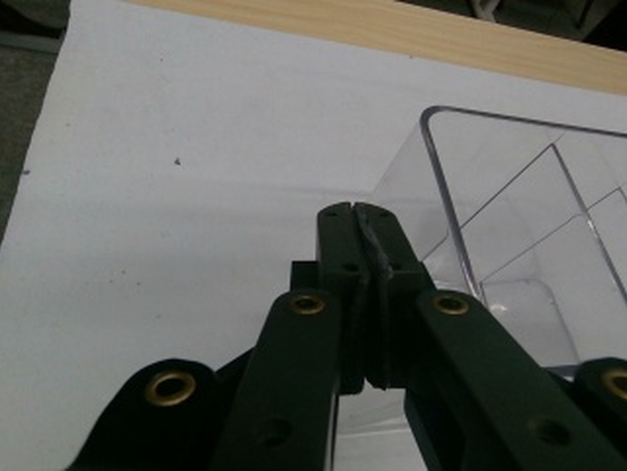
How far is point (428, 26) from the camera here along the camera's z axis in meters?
0.34

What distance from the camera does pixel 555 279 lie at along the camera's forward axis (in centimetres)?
22.2

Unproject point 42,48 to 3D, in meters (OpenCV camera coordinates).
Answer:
(-0.641, -0.443, 1.014)

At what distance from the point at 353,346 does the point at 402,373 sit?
11mm

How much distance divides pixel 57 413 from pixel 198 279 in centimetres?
6.3

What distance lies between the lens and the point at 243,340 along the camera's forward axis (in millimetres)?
163

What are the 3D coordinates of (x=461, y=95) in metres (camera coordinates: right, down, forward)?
(0.097, -0.092, 0.277)

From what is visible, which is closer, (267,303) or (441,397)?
(441,397)

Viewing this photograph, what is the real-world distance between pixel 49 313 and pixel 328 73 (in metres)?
0.19

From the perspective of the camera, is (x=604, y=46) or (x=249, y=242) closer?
(x=249, y=242)

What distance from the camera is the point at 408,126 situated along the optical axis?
9.76 inches

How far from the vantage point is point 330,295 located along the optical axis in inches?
3.05

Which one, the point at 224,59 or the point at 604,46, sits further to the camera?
the point at 604,46

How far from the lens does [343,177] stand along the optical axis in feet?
0.71

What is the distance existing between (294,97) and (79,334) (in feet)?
0.52

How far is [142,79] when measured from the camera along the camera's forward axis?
0.21 metres

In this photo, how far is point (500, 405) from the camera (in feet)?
0.17

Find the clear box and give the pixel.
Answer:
(582, 226)
